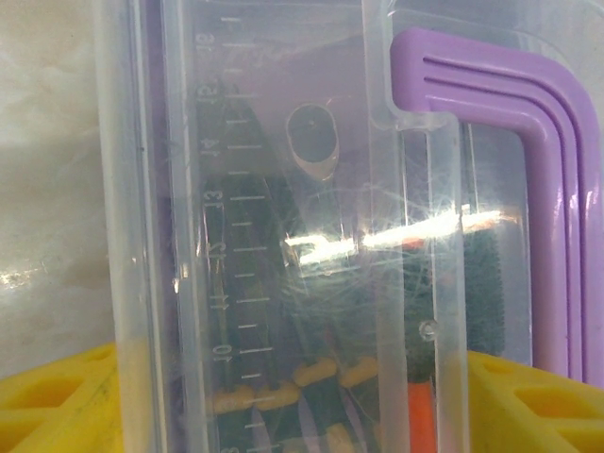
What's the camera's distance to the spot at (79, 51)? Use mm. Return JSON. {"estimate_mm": 166}
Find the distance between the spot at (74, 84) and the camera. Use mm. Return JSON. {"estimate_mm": 165}
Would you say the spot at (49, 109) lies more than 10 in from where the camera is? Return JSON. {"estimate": false}
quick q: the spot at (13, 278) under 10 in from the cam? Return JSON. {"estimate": true}
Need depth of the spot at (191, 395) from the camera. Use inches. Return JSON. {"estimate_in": 3.5}
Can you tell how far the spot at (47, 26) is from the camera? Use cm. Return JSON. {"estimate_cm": 16.0}
